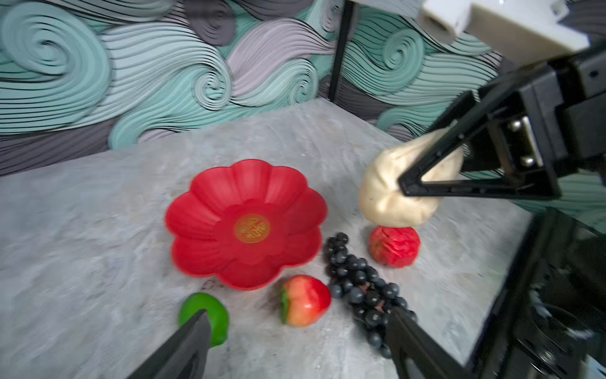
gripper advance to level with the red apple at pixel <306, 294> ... 12.5 centimeters
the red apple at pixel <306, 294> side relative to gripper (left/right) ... right
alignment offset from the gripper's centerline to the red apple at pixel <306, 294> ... right 1.2 centimeters / down 13.6 centimeters
